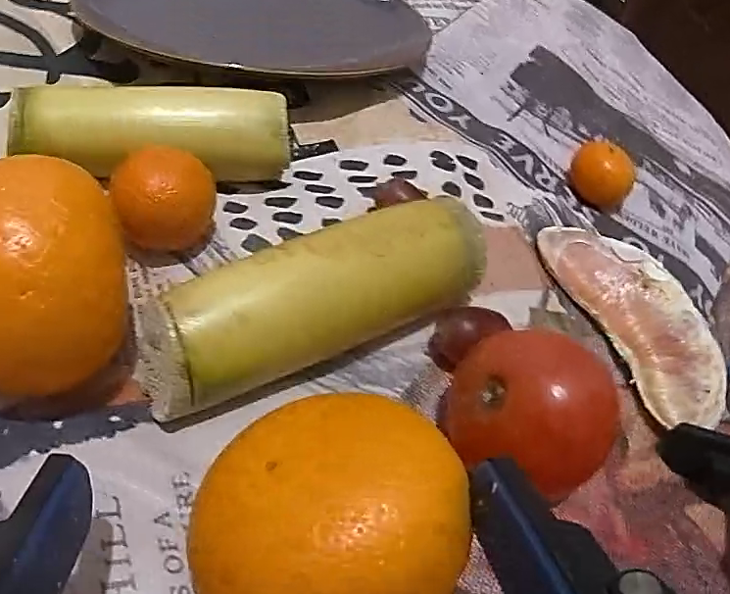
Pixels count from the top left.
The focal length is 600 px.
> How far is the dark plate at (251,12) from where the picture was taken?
314 mm
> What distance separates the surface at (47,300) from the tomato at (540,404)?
123 mm
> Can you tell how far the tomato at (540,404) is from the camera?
147 mm
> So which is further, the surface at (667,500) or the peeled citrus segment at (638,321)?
the peeled citrus segment at (638,321)
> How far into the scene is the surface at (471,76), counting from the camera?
322 mm
